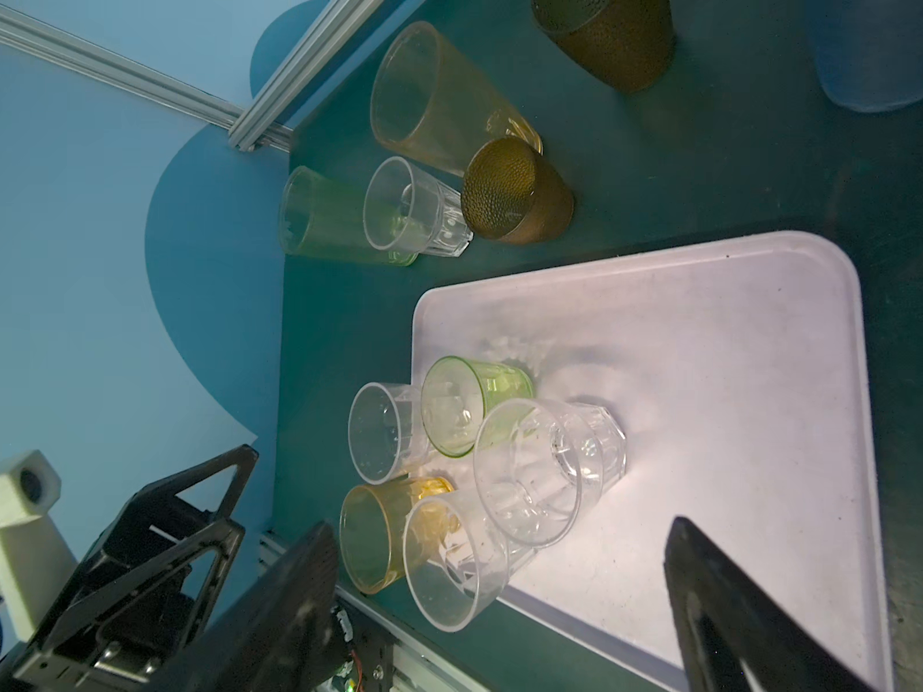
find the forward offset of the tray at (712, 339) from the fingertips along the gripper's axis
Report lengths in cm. 16.6 cm
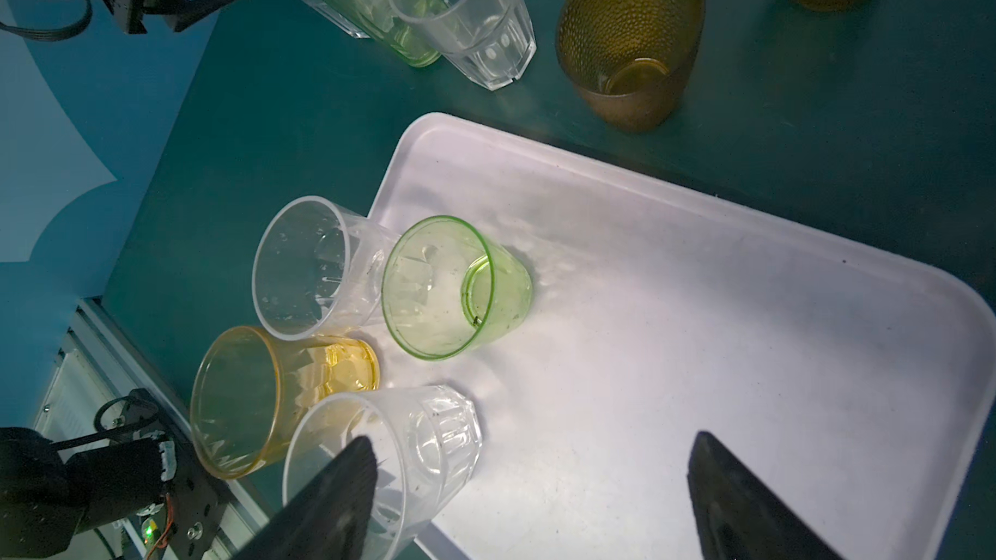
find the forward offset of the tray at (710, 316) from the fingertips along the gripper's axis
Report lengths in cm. 11.7 cm
